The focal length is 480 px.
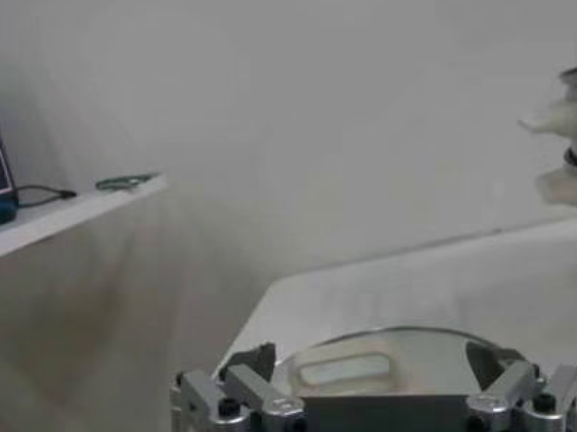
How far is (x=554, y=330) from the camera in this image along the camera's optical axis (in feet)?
1.350

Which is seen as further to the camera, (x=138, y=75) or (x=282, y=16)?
(x=138, y=75)

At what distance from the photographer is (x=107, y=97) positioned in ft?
2.655

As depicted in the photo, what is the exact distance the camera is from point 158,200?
835 mm

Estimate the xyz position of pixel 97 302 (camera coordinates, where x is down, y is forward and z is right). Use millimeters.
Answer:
(162, 921, -350)

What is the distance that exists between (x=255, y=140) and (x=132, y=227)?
27.4 centimetres

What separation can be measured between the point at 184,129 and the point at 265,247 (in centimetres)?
22.9

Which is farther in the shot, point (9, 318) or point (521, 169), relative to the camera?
point (9, 318)

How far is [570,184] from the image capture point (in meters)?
0.367

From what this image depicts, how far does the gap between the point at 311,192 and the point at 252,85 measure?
185 mm

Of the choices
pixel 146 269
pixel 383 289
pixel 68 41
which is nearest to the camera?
pixel 383 289

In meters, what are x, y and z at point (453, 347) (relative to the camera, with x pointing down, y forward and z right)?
(0.125, 0.435, 0.158)

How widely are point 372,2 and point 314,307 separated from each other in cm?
42.8

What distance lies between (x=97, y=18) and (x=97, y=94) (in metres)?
0.114

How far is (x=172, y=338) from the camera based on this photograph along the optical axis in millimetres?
902

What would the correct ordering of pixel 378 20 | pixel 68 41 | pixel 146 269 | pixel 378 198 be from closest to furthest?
pixel 378 20 → pixel 378 198 → pixel 68 41 → pixel 146 269

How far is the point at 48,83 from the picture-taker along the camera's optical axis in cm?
82.8

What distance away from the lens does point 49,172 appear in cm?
87.2

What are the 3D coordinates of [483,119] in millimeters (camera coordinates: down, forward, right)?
(-140, 671, 283)

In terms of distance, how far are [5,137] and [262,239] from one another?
18.63 inches

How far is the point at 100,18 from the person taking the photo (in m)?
0.777

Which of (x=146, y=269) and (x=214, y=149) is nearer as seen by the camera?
(x=214, y=149)

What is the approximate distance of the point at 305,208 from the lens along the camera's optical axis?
0.775 m
